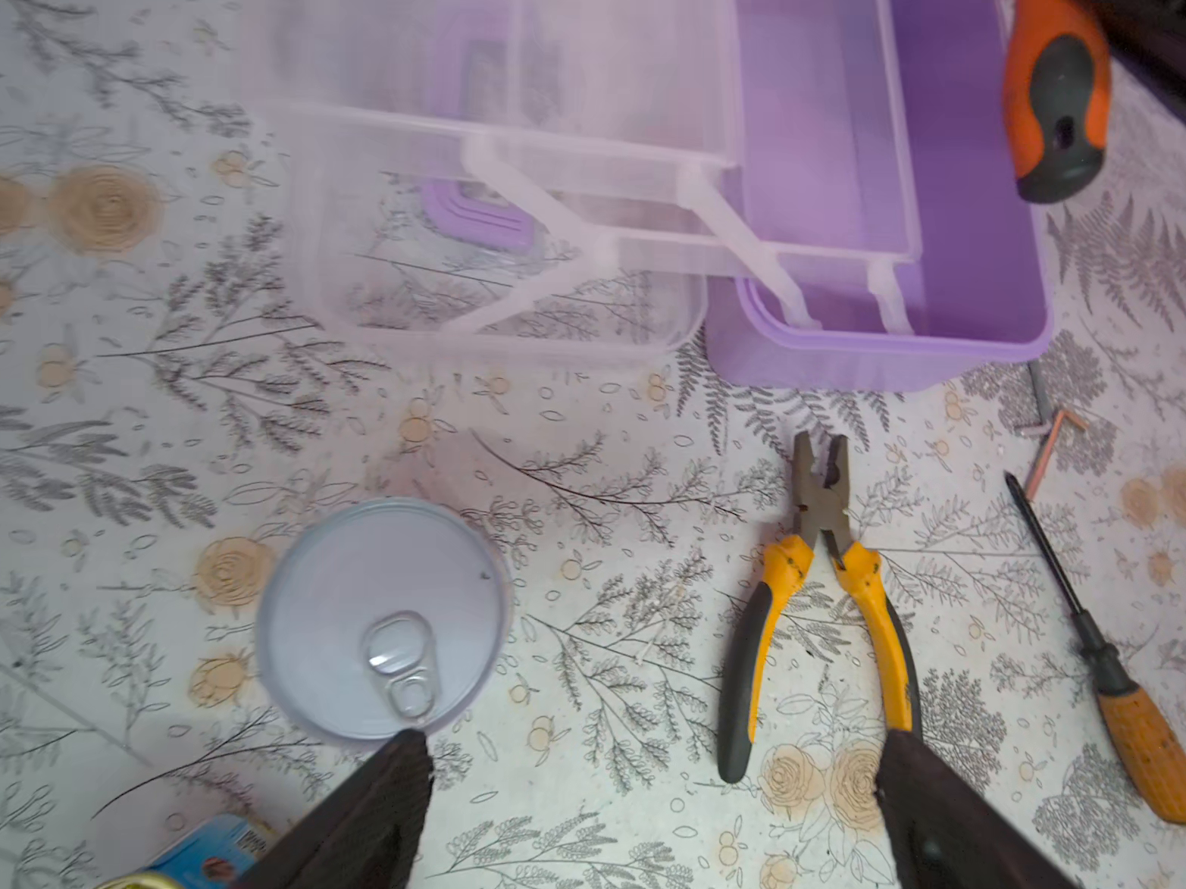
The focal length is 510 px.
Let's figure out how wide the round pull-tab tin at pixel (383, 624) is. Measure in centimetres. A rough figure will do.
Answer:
7 centimetres
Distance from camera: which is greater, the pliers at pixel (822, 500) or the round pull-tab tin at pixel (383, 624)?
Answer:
the pliers
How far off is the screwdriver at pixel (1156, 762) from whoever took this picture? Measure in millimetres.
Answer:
269 millimetres
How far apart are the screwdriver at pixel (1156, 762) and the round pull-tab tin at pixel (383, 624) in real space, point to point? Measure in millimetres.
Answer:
382 millimetres
